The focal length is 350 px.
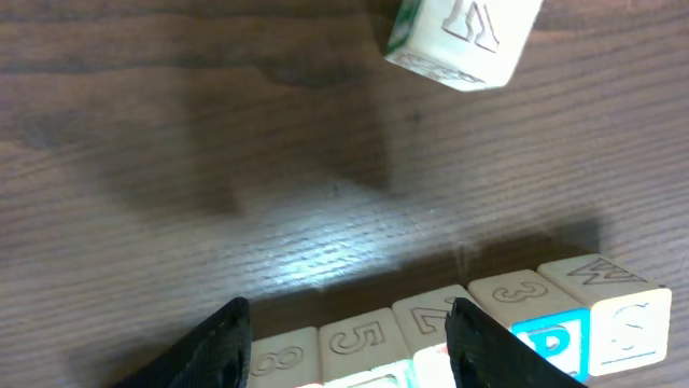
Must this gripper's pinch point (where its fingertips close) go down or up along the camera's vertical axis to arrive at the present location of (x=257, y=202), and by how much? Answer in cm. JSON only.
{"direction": "up", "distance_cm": 3.1}

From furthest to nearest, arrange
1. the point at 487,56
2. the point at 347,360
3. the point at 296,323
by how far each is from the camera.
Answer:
the point at 296,323 > the point at 347,360 > the point at 487,56

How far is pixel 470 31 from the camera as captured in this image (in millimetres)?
89

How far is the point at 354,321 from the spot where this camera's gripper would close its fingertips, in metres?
0.04

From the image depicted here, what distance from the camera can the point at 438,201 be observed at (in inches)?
5.19

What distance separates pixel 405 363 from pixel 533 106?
10.1cm

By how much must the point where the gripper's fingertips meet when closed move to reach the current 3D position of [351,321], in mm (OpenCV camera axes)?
(3, 15, 40)

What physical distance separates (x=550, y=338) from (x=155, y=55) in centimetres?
15.6

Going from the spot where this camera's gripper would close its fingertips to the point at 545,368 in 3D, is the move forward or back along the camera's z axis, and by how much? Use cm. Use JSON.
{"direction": "back", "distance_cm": 3.4}

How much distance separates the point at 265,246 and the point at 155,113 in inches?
2.25

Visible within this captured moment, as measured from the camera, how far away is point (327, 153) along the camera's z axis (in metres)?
0.12

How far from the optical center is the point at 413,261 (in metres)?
0.14

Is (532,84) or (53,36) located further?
(532,84)

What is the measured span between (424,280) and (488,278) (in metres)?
0.03

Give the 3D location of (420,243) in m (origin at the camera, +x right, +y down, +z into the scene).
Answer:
(0.028, 0.019, 0.135)

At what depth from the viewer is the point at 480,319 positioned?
0.08 metres

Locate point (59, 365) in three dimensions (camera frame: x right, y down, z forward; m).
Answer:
(-0.106, 0.063, 0.128)

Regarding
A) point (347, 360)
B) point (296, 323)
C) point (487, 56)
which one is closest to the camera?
point (487, 56)

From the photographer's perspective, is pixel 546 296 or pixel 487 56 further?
pixel 546 296

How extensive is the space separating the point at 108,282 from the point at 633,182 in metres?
0.21

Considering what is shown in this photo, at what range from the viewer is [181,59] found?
110 millimetres

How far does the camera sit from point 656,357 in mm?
122

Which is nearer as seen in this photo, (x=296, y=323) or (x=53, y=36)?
(x=53, y=36)

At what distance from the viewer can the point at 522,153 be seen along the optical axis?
132 mm

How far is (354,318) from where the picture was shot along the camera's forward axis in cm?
13.6

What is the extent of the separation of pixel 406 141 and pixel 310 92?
1.48 inches

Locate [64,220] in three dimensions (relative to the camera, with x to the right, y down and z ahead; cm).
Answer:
(-9.5, 0.9, 11.6)
